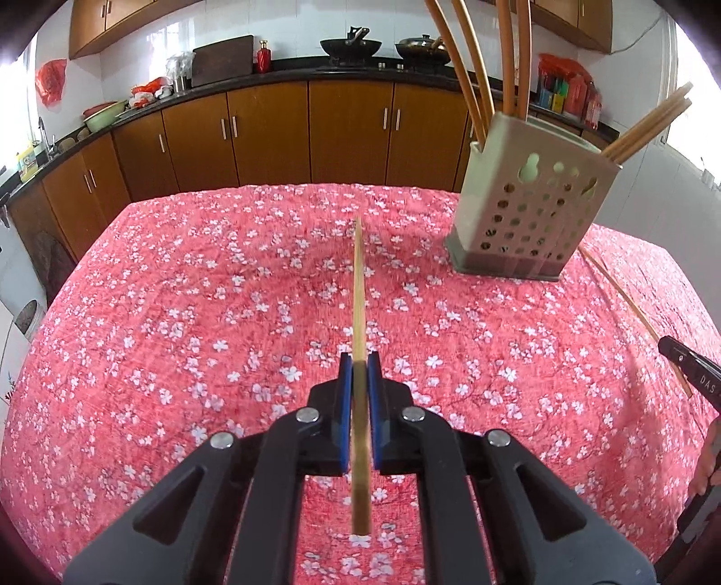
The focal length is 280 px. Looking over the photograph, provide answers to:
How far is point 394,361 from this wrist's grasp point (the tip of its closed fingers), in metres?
0.049

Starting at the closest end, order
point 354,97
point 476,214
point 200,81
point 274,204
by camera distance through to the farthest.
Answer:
point 476,214, point 274,204, point 354,97, point 200,81

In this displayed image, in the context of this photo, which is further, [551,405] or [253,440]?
[551,405]

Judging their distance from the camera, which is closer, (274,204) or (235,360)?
(235,360)

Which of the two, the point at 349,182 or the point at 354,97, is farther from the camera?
the point at 349,182

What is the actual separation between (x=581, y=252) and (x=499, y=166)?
242 mm

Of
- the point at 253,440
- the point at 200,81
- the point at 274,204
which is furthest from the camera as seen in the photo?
the point at 200,81

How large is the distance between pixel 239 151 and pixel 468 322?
4.414 feet

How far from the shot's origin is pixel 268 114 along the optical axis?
101.1cm

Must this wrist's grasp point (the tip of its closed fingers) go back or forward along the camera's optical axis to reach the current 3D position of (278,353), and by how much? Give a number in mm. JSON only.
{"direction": "forward", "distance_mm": 41}

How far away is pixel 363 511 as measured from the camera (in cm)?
6.8

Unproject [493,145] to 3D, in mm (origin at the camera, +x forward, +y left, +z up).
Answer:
(155, -92, 102)

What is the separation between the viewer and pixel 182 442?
12.3cm

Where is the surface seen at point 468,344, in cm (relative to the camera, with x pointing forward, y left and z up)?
(18.4, -7.8, -3.6)

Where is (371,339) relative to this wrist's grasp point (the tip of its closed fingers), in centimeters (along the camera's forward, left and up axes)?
(5.3, -0.8, 0.4)

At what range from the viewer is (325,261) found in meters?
0.237

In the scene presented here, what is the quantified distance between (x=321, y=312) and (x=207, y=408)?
0.104 m

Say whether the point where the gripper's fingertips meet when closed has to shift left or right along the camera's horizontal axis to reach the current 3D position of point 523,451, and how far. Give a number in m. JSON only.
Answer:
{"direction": "right", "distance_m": 0.046}

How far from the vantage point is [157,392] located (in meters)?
0.142

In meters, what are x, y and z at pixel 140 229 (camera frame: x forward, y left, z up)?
(0.268, 0.282, 0.084)

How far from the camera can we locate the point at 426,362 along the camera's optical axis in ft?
0.572

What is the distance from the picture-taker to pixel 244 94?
36.08 inches

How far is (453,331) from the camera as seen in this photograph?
19.1 cm

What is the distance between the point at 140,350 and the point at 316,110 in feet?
4.011

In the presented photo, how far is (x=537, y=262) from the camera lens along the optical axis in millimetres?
224

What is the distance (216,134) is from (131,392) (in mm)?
1330

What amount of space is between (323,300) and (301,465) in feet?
0.490
